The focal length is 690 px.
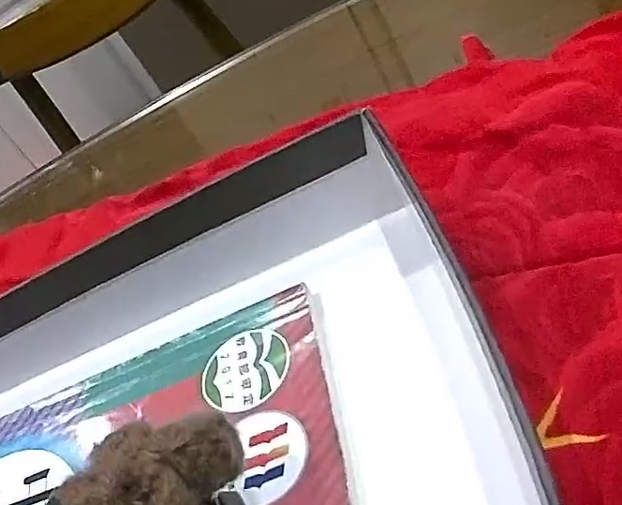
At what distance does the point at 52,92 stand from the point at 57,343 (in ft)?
4.981

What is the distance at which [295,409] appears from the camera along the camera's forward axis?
0.191 metres

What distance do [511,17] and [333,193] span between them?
173 millimetres

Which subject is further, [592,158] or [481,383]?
[592,158]

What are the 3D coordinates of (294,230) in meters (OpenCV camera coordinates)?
(-0.005, -0.007, 0.232)

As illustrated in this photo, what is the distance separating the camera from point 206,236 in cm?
23.4

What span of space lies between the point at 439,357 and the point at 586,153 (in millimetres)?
89

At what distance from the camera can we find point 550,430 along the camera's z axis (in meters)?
0.162

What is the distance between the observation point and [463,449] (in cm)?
16.2

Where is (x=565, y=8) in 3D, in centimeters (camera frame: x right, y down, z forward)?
(13.0, -12.0, 31.6)

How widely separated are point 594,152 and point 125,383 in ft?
0.572

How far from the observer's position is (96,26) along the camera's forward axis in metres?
0.919

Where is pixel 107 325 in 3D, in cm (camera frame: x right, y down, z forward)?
(-7.3, 2.6, 24.3)

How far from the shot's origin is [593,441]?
15.3 centimetres

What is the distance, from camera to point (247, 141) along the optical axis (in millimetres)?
353

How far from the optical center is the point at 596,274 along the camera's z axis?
0.186 m

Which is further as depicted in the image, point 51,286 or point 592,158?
point 51,286

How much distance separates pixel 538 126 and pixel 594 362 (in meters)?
0.095

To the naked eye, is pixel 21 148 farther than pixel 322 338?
Yes

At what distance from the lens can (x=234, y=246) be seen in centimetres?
23.5

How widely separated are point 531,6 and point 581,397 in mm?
235

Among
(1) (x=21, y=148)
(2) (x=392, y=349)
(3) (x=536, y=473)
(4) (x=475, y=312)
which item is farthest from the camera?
(1) (x=21, y=148)

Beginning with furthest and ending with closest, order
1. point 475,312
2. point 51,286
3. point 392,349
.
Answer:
point 51,286 > point 392,349 > point 475,312
